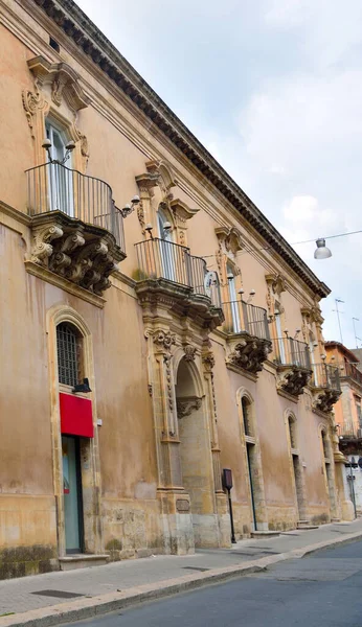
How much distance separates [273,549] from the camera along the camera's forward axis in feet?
58.7

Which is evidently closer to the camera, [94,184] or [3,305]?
[3,305]

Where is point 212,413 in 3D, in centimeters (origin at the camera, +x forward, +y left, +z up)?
(1981, -79, -246)

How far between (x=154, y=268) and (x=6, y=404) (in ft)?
21.7

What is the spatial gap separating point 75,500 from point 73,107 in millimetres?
7619

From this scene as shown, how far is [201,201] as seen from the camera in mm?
23094

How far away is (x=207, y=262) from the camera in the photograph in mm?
22703

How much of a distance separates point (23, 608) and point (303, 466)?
22.2m

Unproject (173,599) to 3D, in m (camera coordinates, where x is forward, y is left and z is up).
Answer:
(9.92, 0.10, -3.53)

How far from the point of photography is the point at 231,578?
1252 centimetres

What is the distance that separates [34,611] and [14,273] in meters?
6.32

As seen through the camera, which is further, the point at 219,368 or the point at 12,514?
the point at 219,368

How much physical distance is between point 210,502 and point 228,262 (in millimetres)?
8422

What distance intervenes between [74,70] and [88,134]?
51.2 inches

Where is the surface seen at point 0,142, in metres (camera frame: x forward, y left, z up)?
(13.55, 3.04, 2.88)

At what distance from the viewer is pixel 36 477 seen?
12555 millimetres

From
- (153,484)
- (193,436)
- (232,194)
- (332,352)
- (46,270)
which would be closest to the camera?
(46,270)

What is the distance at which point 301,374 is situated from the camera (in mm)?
29281

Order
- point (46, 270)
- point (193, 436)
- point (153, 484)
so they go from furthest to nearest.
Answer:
point (193, 436), point (153, 484), point (46, 270)

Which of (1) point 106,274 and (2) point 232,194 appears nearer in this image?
(1) point 106,274

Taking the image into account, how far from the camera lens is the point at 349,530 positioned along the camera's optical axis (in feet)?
86.2

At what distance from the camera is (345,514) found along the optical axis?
34562 millimetres

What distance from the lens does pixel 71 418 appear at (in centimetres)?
1386
